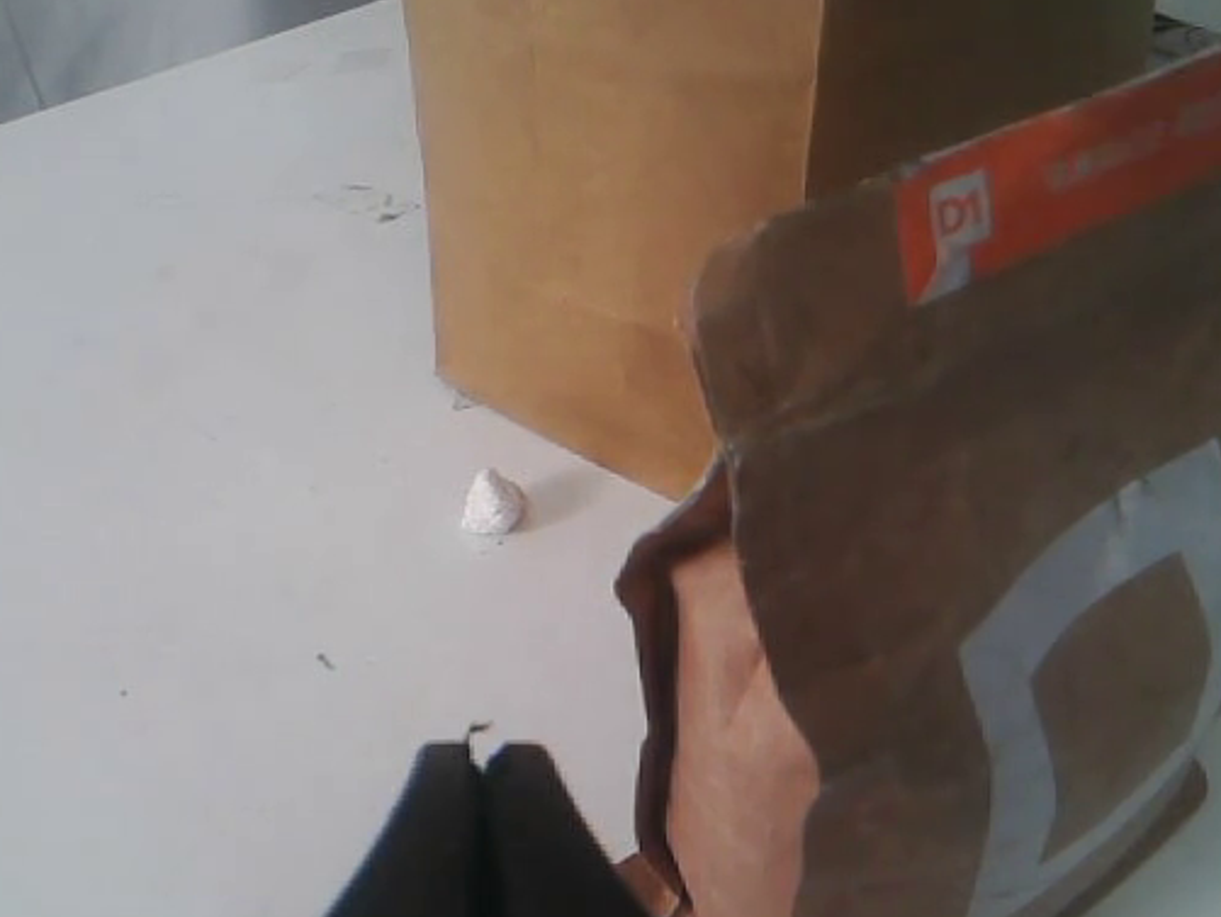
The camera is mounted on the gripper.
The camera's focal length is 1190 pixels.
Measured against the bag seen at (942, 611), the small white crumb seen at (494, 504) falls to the left in the image.
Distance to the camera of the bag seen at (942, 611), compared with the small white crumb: closer.
